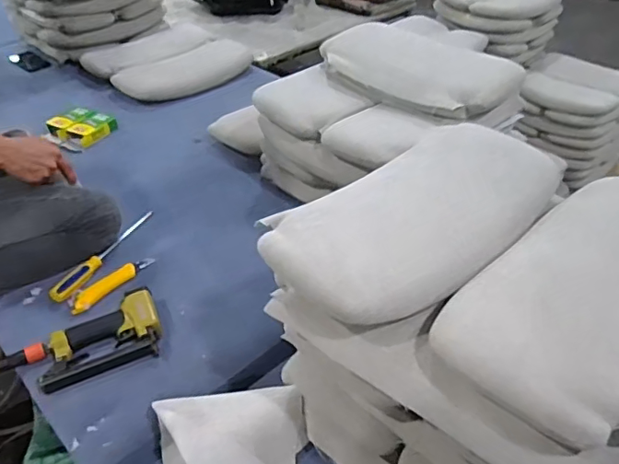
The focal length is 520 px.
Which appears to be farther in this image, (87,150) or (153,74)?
(153,74)

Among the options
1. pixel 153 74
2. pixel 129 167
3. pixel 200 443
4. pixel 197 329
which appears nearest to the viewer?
pixel 200 443

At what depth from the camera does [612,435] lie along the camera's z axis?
459mm

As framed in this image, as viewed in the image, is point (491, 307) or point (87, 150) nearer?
point (491, 307)

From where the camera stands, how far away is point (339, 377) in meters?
0.684

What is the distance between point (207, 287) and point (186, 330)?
10.2 cm

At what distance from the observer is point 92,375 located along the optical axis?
84.5cm

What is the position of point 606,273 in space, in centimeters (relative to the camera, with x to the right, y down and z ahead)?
(32.2, 4.5, 56.9)

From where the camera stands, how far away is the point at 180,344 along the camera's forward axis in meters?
0.892

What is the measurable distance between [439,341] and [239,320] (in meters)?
0.456

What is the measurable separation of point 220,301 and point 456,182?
0.472m

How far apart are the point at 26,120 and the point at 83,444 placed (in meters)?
1.078

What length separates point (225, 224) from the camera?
1.129 meters

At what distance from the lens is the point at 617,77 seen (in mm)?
2344

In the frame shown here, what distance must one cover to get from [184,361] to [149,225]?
1.261 feet

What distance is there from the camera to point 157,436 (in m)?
0.783

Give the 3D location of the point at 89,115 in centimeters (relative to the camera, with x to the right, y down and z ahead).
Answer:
(-60.6, -32.2, 144.6)

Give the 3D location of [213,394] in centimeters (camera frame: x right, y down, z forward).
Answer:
(-14.7, 24.8, 80.1)

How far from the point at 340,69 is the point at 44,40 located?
1247mm

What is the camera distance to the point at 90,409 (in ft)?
2.635

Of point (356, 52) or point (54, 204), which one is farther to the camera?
point (356, 52)

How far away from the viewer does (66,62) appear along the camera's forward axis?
1.797 metres

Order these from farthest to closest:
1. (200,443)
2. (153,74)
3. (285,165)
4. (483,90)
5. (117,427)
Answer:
(153,74), (285,165), (483,90), (117,427), (200,443)
